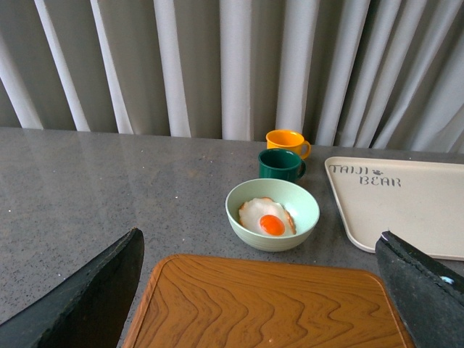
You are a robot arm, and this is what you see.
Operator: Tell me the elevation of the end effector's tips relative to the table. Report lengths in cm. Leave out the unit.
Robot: 23.2
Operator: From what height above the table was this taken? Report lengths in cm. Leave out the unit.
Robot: 30.4
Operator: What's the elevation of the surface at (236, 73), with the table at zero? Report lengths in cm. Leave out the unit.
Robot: 16.4
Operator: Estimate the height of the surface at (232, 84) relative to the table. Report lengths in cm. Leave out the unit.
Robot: 13.9
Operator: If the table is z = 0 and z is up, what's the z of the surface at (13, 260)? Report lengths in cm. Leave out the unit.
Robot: 0.0
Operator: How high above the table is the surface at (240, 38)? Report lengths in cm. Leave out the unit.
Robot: 23.3
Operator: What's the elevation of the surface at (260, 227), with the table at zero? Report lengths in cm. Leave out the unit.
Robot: 2.4
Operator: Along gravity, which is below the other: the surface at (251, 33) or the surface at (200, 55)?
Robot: surface at (200, 55)
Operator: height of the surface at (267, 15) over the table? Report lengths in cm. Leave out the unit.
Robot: 27.3
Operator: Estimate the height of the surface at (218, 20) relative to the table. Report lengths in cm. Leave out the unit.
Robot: 26.1
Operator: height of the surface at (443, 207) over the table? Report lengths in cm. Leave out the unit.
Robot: 0.0
